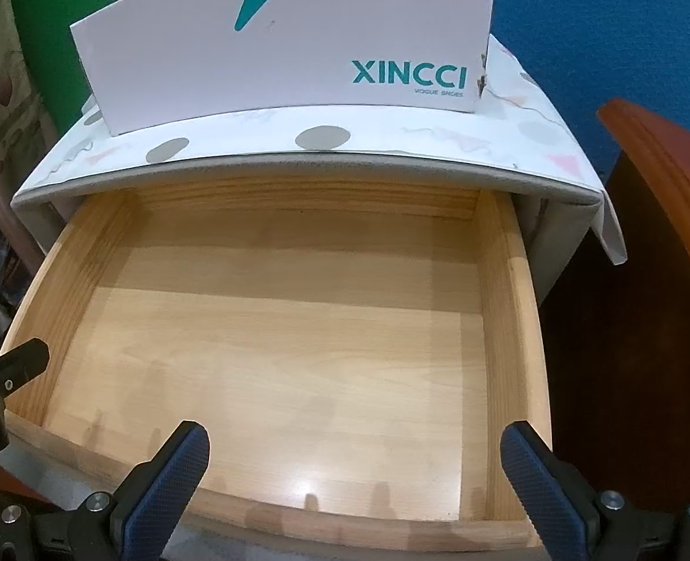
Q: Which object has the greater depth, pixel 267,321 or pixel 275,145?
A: pixel 267,321
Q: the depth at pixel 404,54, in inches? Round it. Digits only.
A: 7
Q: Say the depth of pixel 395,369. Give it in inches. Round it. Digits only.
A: 10
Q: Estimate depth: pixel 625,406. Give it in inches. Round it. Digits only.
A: 8
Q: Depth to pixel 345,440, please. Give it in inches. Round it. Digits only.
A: 9
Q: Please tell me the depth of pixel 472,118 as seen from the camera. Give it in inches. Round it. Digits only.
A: 8
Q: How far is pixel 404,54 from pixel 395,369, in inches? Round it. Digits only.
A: 8
